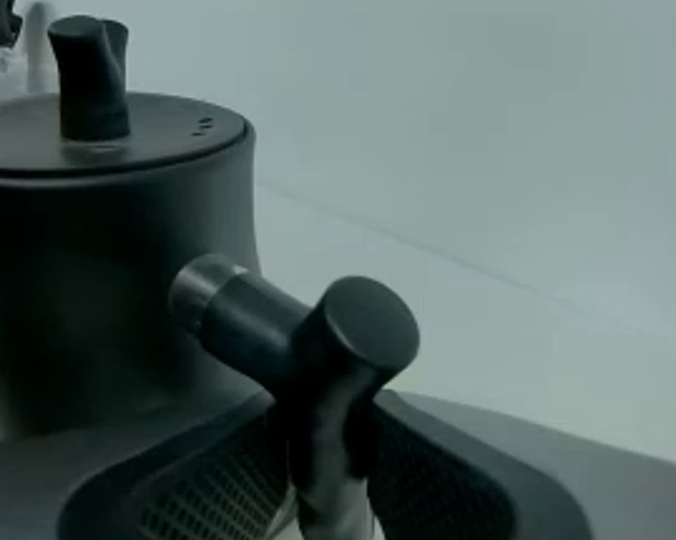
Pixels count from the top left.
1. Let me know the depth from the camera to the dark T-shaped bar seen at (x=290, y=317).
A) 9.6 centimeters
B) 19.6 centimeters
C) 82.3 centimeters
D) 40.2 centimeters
A
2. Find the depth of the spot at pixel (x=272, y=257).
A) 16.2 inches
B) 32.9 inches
A
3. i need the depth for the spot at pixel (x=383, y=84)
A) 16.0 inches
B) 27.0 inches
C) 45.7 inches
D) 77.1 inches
A
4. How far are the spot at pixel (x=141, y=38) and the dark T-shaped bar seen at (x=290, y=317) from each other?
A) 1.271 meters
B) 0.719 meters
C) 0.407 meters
B
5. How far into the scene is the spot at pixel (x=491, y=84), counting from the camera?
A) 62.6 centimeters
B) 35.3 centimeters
B
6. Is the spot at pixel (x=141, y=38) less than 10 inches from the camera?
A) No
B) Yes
A
